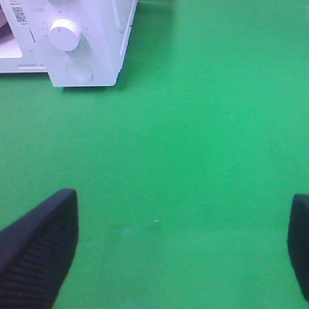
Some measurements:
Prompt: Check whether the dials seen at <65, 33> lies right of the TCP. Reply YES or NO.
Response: NO

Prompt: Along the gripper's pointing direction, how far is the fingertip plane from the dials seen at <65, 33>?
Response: Estimated 35.2 cm.

